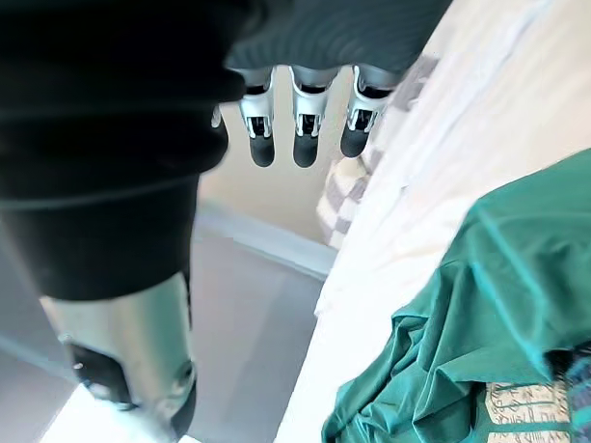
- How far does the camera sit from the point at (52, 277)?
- 5.6 centimetres.
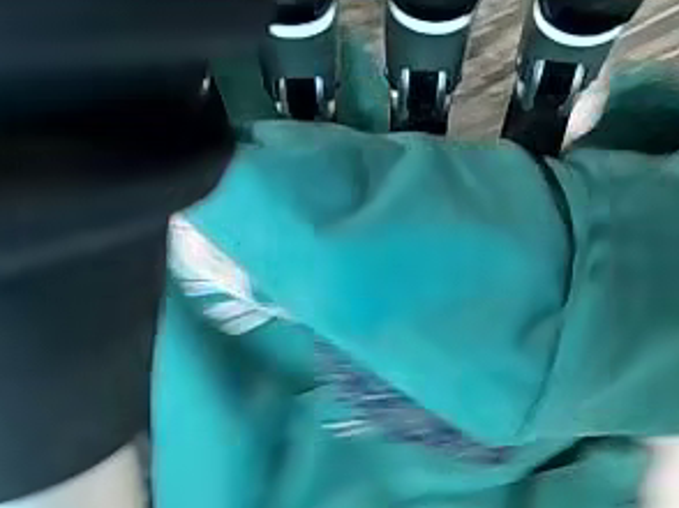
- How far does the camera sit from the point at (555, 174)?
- 13.0 centimetres.
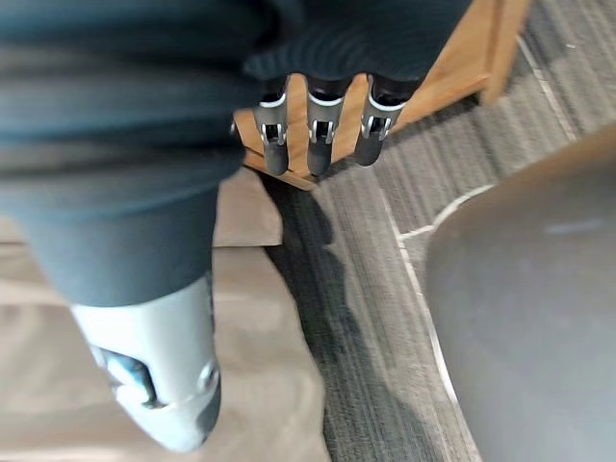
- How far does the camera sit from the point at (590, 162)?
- 11.4 centimetres.
